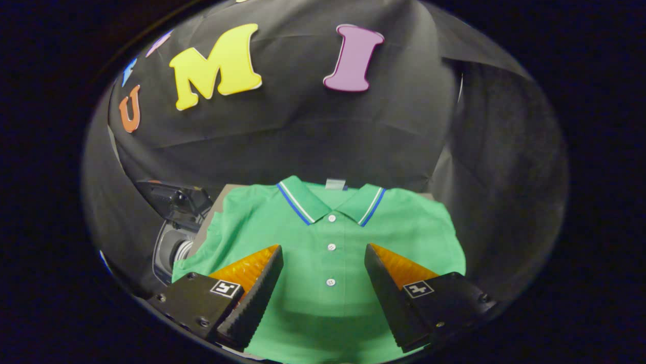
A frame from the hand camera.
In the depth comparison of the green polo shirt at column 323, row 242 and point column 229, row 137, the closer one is the green polo shirt at column 323, row 242.
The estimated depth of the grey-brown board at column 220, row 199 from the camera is 21.5 centimetres.
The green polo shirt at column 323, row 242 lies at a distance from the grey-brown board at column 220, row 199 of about 16.9 centimetres.
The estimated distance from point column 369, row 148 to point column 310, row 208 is 44.6 centimetres.
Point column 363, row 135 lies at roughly 53.4 centimetres from the camera.
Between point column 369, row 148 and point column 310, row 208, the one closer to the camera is point column 310, row 208.
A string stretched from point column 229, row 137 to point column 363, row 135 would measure 48.2 centimetres.
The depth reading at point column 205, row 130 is 46.4 centimetres.
